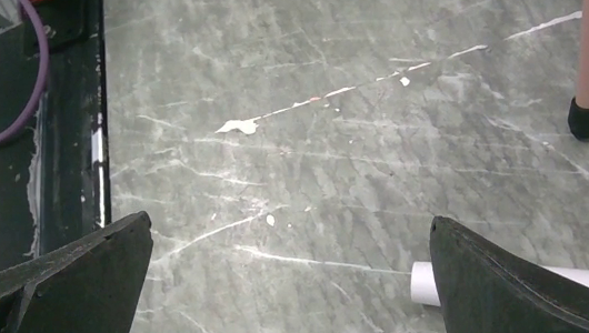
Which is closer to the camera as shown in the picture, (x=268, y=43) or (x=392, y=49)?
(x=392, y=49)

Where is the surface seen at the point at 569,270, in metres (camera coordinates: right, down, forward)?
(0.153, 0.058, 0.262)

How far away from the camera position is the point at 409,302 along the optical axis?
1.006 ft

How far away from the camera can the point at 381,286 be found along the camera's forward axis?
0.315 metres

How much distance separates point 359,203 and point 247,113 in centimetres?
12.0

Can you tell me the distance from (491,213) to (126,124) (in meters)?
0.306

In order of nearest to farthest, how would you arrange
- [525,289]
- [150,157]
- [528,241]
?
[525,289] < [528,241] < [150,157]

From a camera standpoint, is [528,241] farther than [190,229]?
No

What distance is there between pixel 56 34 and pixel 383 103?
13.14 inches

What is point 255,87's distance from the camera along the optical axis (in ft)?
1.300

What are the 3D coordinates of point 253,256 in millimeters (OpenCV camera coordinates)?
(-29, 65, 349)

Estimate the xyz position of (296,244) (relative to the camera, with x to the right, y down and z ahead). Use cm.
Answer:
(0.1, 5.6, 34.2)

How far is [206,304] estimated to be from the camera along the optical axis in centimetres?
34.8

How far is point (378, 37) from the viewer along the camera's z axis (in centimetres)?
37.6

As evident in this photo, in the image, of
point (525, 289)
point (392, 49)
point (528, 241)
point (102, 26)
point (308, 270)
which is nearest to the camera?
point (525, 289)

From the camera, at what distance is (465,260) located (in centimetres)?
11.4

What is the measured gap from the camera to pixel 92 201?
0.408 m

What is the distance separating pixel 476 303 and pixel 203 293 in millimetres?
274

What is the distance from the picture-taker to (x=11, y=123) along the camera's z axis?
1.519ft

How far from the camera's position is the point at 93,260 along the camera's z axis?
111 mm

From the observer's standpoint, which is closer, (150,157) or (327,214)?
(327,214)
